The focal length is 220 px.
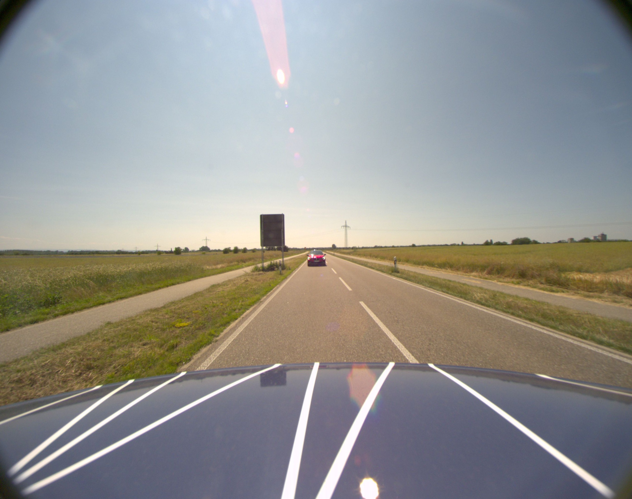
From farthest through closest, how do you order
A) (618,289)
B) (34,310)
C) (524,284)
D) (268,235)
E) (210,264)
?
(210,264) → (268,235) → (524,284) → (618,289) → (34,310)

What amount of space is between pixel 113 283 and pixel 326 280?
429 inches

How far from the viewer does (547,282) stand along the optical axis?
11023 millimetres

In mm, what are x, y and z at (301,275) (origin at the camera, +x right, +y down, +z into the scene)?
(-1081, 1592, 14694)

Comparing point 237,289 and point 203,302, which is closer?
point 203,302

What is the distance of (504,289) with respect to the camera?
10.9 meters

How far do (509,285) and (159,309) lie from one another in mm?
16092

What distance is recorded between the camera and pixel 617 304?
774 centimetres

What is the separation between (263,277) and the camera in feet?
47.6

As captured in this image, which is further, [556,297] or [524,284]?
[524,284]

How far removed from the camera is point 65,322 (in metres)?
6.86

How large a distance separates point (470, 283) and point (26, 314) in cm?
1913

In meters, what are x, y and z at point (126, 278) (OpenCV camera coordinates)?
(-10.53, 1.48, 12.29)

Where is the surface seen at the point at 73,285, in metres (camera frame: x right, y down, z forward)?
(-10.48, 1.42, 9.54)

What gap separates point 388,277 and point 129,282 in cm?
1452

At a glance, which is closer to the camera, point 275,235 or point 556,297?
point 556,297

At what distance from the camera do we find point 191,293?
10.9 meters

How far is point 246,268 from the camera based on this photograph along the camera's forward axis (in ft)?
83.9

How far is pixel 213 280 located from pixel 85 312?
7.54 meters

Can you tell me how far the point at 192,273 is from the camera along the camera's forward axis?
1837 centimetres

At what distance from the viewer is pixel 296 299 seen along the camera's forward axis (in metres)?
7.77

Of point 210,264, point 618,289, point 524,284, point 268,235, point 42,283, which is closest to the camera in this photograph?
point 618,289

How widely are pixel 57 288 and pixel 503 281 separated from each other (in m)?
22.0
